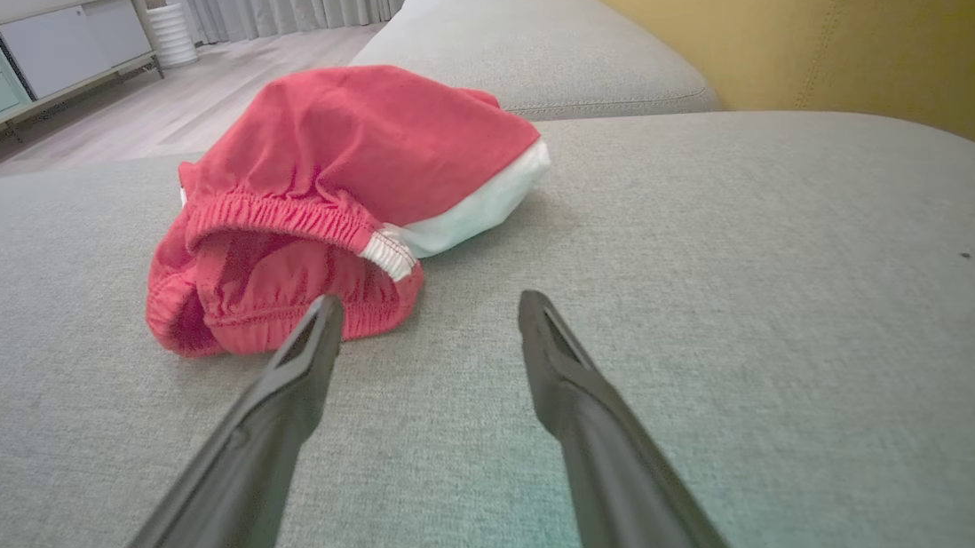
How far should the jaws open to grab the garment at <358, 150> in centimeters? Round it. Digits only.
10

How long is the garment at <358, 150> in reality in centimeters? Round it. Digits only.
16

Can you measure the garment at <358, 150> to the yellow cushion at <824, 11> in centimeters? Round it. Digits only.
53

